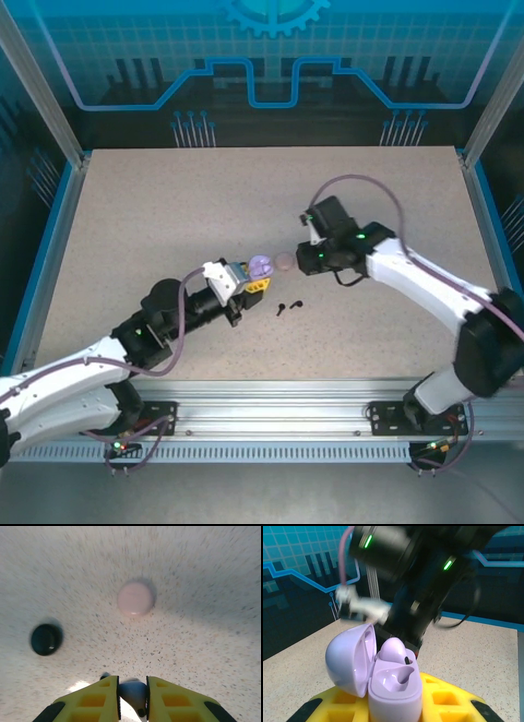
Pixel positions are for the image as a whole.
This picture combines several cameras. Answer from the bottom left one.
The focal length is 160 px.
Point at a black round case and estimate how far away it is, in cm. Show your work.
Location: (46, 639)
Edge pixels: (30, 639), (62, 639)
Span in pixels = 62 - 30 = 32 px
Physical span ≈ 4.6 cm
Distance = focal length · physical span / span in pixels = 160 · 4.6 / 32 = 23.0 cm
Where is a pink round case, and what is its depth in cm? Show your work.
Location: (135, 598)
Edge pixels: (117, 598), (154, 598)
Span in pixels = 154 - 117 = 37 px
Physical span ≈ 4.9 cm
Distance = focal length · physical span / span in pixels = 160 · 4.9 / 37 = 21.2 cm
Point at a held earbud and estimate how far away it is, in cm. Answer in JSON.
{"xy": [132, 691], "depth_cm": 8.0}
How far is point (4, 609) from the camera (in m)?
0.273
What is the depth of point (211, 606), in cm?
20.6
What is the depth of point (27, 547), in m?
0.270
